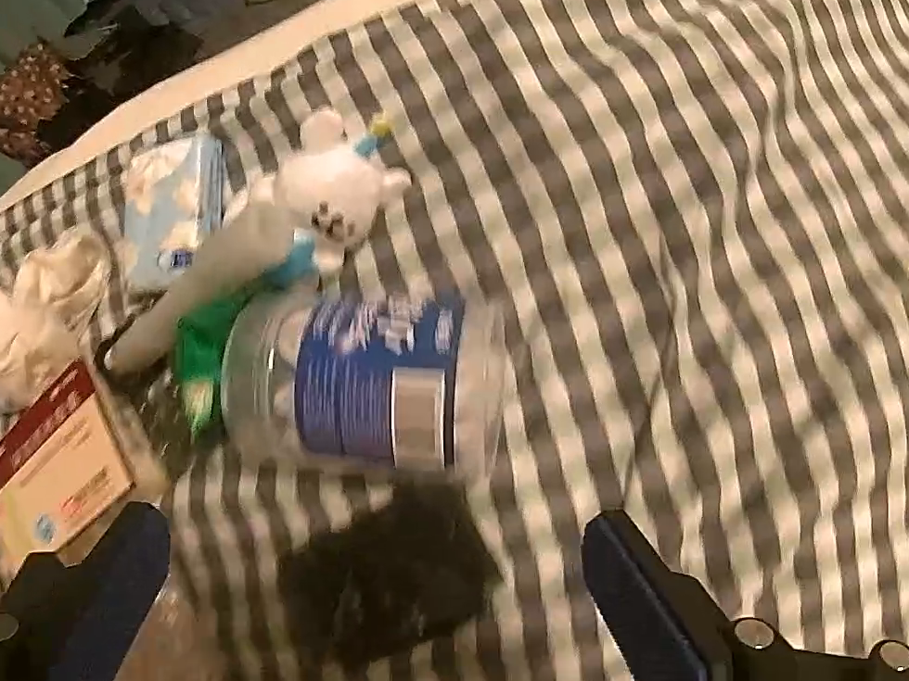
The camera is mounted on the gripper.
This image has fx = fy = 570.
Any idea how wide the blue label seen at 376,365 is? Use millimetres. 48 millimetres wide.
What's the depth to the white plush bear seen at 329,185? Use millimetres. About 196 millimetres.
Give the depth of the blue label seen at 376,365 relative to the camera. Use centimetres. Depth: 16.4 centimetres.
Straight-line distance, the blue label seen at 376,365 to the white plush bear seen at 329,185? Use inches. Close to 2.9 inches.
